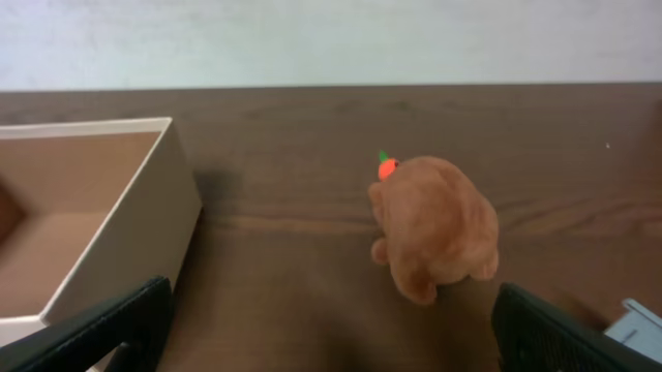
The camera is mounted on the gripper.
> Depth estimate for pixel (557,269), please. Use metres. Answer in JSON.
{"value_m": 0.274}
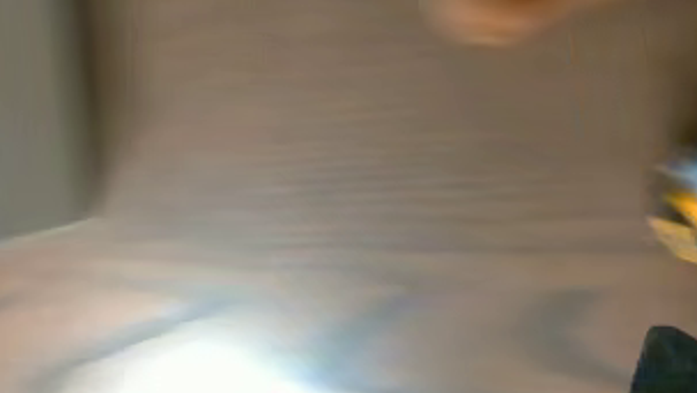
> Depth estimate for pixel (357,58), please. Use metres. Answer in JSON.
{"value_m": 0.336}
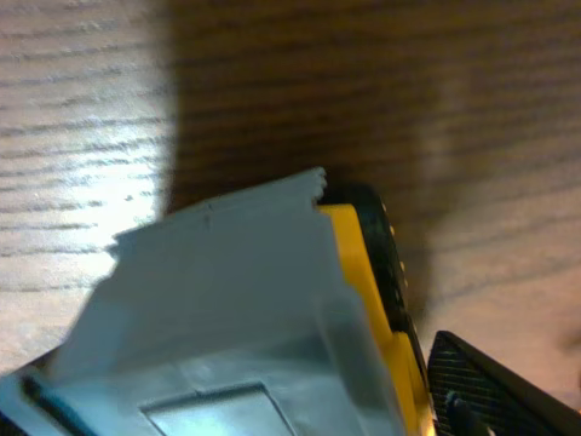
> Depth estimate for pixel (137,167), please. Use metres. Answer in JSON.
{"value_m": 0.099}
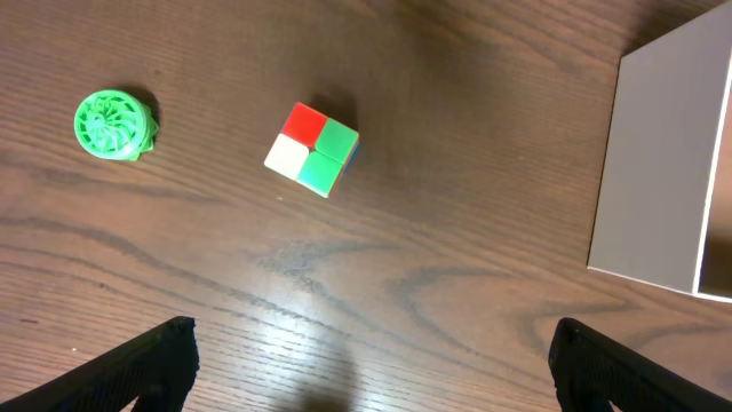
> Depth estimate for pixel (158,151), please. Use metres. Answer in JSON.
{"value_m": 0.297}
